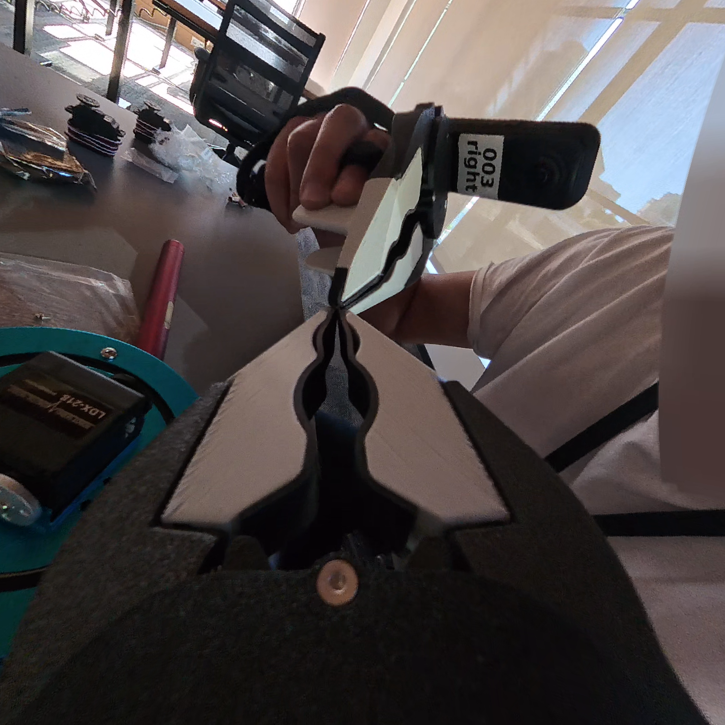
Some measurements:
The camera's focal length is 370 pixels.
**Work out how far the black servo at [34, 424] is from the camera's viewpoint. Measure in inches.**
I'd estimate 4 in.

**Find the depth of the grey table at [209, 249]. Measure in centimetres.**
Approximately 40 cm.

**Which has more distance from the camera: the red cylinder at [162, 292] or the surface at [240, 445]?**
It's the red cylinder at [162, 292].

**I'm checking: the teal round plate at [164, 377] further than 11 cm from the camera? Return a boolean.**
True

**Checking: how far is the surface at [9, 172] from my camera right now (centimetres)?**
Roughly 30 cm from the viewpoint.

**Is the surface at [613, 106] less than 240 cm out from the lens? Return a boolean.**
True

